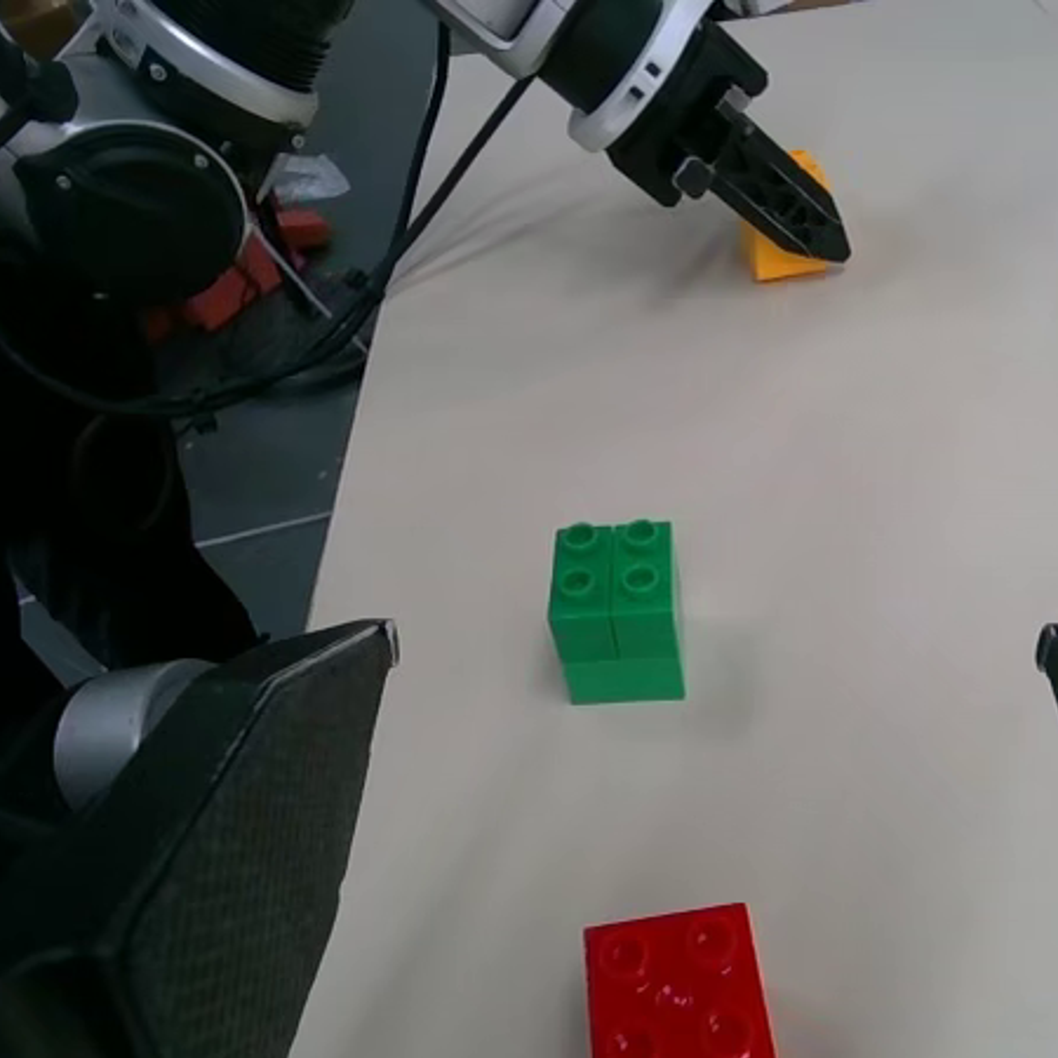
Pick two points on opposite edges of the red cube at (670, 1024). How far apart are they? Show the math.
Actual size ~ 3.0 cm
Edge pixels: (591, 1032), (766, 1015)
Apparent size = sqrt((766 - 591)**2 + (1032 - 1015)**2) = 176 px
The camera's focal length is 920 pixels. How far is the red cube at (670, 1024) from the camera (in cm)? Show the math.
Depth = focal length * actual size / apparent size = 920 * 3.0 / 176 = 15.7 cm
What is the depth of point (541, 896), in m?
0.209
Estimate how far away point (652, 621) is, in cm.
22.4
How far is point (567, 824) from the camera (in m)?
0.222
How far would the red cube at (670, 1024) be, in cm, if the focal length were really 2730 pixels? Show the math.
Depth = focal length * actual size / apparent size = 2730 * 3.0 / 176 = 46.5 cm
